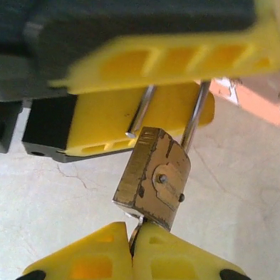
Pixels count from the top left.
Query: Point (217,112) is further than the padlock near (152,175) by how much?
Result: 8.5 cm
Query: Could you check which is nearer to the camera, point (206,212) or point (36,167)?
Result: Point (206,212)
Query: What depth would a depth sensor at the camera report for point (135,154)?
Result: 8.7 cm
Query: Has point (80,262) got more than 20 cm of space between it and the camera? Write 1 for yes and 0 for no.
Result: 0
